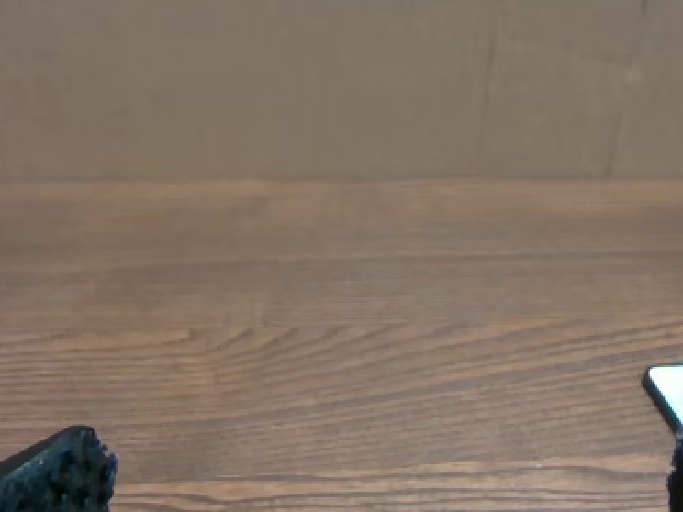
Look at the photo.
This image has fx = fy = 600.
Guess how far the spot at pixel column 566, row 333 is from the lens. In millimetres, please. 396 millimetres from the camera.
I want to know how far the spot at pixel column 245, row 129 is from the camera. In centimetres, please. The camera is 60.6 centimetres from the spot at pixel column 245, row 129.
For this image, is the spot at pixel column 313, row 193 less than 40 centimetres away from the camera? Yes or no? No.
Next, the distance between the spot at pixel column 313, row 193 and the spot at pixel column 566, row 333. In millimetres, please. Somewhere around 292 millimetres.
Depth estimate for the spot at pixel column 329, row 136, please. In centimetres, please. 60.9 centimetres, roughly.
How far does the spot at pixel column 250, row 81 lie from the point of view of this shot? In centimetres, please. I'd estimate 58.3 centimetres.
